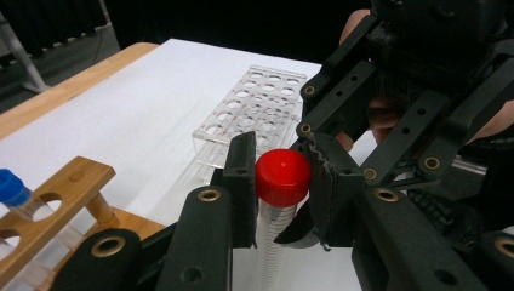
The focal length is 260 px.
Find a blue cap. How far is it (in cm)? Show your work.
Position in the image: (15, 194)
Edge pixels: (15, 175), (15, 206)
Size in the image = 206 - 175 = 31 px
Real size ≈ 1.8 cm
Depth = focal length · real size / size in the image = 260 · 1.8 / 31 = 15.1 cm
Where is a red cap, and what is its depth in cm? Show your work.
Position in the image: (283, 167)
Edge pixels: (283, 149), (283, 206)
Size in the image = 206 - 149 = 57 px
Real size ≈ 2.5 cm
Depth = focal length · real size / size in the image = 260 · 2.5 / 57 = 11.4 cm
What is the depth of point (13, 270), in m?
0.15
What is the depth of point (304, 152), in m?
0.12
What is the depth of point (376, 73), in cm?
13.2
